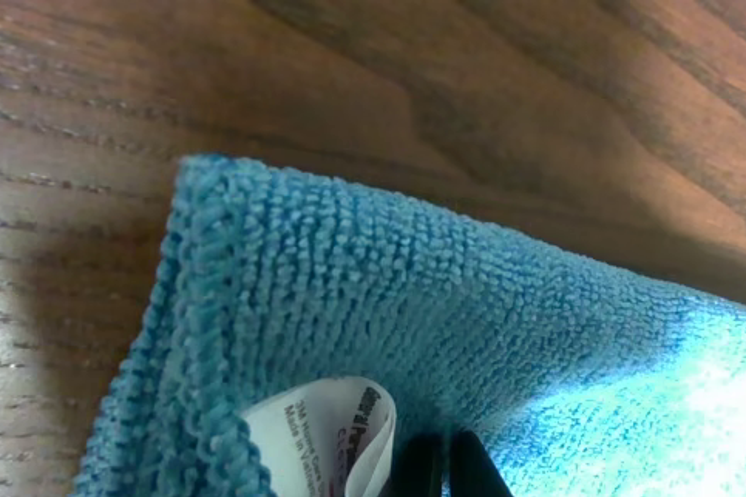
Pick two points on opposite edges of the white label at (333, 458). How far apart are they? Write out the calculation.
Actual span ≈ 1.9 cm
Edge pixels: (272, 480), (393, 438)
Span in the image = √((393 − 272)² + (480 − 438)²) = 128 px
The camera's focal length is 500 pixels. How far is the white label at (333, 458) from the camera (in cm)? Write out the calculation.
Depth = focal length × actual span / span in the image = 500 × 1.9 / 128 = 7.4 cm
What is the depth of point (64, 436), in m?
0.072
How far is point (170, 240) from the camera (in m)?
0.064
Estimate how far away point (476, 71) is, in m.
0.082
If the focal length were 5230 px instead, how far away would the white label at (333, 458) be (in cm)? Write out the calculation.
Depth = focal length × actual span / span in the image = 5230 × 1.9 / 128 = 77.6 cm
